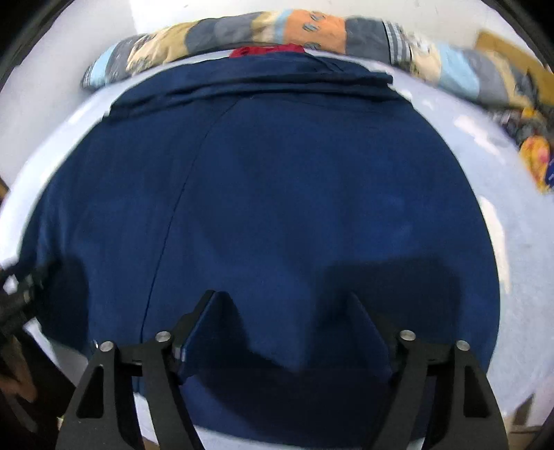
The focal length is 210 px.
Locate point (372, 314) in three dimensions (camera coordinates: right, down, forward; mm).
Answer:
(42, 36, 88)

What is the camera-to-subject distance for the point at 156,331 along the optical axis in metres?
0.11

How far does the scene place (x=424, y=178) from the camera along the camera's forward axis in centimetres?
16.0

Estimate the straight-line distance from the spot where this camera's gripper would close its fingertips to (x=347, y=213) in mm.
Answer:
73

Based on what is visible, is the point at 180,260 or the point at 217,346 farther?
the point at 180,260

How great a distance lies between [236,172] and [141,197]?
8.9 cm

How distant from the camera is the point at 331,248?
138mm

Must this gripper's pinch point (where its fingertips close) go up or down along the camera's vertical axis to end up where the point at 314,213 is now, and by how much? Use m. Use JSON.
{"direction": "up", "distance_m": 0.053}

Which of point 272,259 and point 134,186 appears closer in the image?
point 272,259

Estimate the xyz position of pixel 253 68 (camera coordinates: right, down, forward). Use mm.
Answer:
(-43, -259, 253)

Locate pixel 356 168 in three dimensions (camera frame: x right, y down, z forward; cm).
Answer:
(6.3, -5.8, 16.6)

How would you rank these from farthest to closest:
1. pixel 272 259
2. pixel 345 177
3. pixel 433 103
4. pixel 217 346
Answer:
pixel 433 103 > pixel 345 177 > pixel 272 259 > pixel 217 346

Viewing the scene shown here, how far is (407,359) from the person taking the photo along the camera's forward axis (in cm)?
5.8

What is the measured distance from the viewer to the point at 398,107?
220 mm

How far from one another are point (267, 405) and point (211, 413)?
3.6 cm

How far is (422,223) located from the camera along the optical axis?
14.3cm

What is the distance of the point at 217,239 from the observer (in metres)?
0.14

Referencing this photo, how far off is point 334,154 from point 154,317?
19.0 cm

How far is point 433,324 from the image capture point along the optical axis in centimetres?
10.9

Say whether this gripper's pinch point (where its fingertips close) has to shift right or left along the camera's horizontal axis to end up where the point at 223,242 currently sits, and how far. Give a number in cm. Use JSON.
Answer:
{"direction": "left", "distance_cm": 4.0}

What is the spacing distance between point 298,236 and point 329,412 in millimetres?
115

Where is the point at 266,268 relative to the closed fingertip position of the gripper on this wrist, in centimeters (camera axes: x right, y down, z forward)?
(-1.0, -1.7, 0.4)

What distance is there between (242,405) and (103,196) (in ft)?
0.73

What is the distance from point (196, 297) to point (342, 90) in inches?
11.25

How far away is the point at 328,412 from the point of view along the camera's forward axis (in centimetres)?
9.1

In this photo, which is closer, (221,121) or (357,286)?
(357,286)

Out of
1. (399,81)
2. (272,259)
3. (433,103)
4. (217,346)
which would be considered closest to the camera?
(217,346)
